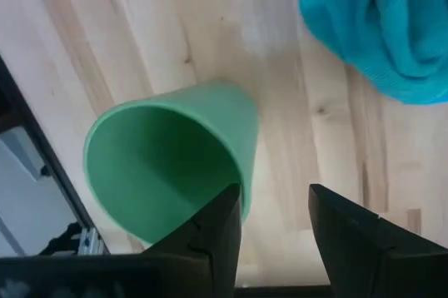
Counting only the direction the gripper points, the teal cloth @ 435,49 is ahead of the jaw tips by 6.8 cm.
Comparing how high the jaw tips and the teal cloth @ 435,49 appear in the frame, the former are lower.
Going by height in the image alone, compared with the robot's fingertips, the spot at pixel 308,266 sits lower.
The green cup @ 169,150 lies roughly 10.7 cm from the fingertips.
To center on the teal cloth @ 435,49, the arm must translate right.
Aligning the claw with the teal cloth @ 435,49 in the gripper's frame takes 9.2 cm to the right and 5.5 cm up.
